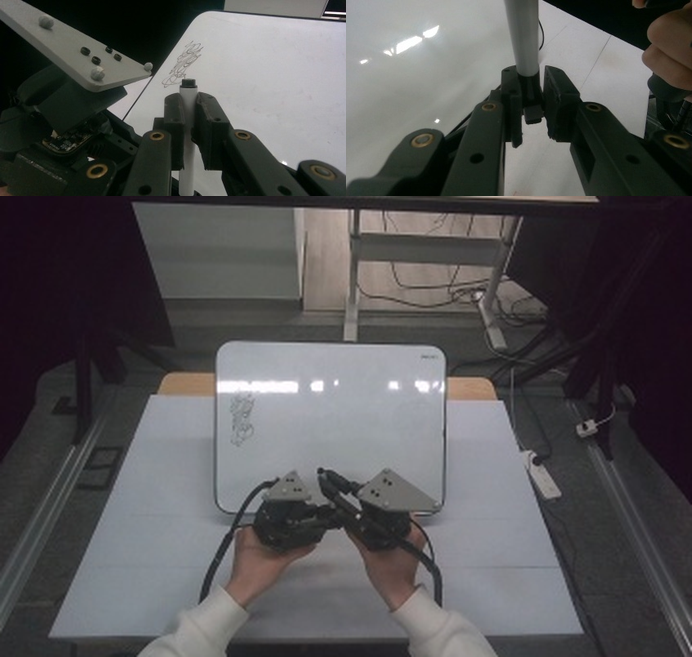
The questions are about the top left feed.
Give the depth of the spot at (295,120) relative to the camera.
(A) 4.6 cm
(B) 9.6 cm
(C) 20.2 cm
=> (C) 20.2 cm
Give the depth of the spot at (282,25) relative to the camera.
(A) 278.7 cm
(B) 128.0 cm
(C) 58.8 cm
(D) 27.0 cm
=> (D) 27.0 cm
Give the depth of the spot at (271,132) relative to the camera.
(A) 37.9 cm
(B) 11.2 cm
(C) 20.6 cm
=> (C) 20.6 cm
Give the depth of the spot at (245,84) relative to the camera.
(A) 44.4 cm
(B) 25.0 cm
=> (B) 25.0 cm
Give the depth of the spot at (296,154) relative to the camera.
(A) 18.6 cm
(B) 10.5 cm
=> (A) 18.6 cm
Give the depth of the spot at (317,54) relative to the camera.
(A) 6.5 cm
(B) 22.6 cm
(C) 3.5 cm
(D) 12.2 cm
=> (B) 22.6 cm
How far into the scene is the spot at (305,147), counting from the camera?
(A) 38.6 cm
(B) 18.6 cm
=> (B) 18.6 cm
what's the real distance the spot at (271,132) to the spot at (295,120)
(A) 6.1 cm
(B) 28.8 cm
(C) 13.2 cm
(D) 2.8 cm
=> (D) 2.8 cm
